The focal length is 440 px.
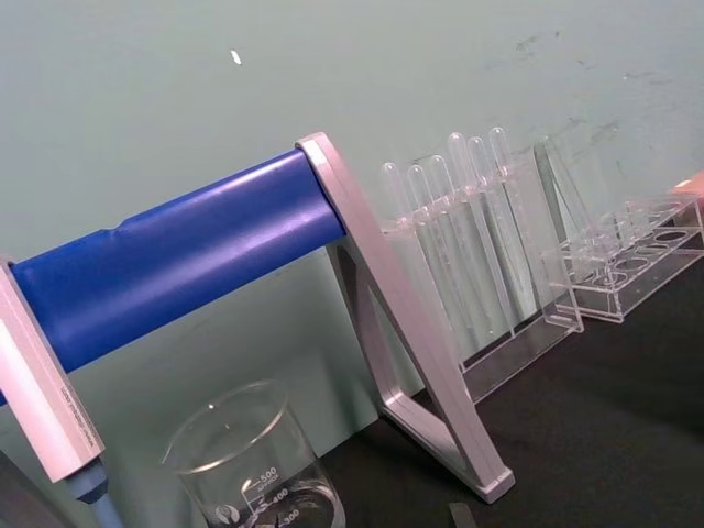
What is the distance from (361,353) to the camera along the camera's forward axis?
472 millimetres

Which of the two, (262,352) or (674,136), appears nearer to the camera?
(262,352)

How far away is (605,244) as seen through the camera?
0.57 metres

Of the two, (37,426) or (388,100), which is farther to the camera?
(388,100)

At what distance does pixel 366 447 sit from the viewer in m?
0.43

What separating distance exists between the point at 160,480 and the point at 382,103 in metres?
0.43

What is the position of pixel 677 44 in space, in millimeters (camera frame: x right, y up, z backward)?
(477, 314, -634)

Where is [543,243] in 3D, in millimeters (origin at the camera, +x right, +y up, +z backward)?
(233, 17, -529)

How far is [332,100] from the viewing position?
1.464 ft

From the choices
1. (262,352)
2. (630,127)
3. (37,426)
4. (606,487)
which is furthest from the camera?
(630,127)

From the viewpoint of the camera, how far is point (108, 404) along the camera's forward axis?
37.9 cm

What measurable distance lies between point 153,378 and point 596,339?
1.437 feet

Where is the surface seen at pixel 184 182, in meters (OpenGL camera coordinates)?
(-0.156, 0.069, -0.398)

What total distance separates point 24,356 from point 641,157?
745 millimetres

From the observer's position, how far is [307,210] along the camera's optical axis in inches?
11.47

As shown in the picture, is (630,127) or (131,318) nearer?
(131,318)

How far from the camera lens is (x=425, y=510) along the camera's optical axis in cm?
34.6

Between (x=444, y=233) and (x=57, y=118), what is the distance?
378 millimetres

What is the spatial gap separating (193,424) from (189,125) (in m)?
0.26

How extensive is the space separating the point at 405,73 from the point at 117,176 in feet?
1.02

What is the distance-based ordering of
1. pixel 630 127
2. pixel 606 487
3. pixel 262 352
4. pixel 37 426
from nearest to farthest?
pixel 37 426 < pixel 606 487 < pixel 262 352 < pixel 630 127

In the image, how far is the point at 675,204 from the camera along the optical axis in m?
0.61

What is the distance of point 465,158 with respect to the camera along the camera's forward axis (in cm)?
49.6
